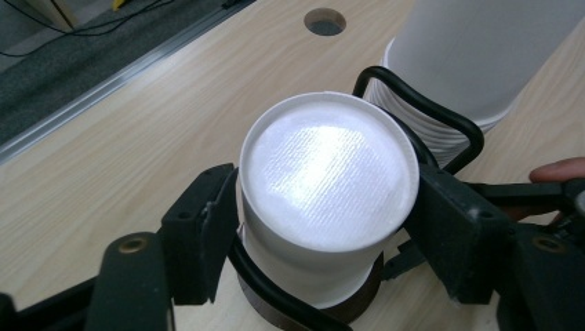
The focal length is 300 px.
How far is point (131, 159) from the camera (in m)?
0.257
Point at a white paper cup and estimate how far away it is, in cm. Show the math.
Position in the image: (330, 164)
Endpoints: (244, 143), (390, 236)
Size in pixels = sqrt((390 - 244)^2 + (236 - 143)^2) = 173 px
Actual size: about 4.6 cm
Distance = focal length * actual size / size in pixels = 300 * 4.6 / 173 = 8.0 cm
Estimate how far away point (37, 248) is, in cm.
22.1
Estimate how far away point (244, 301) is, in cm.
21.1
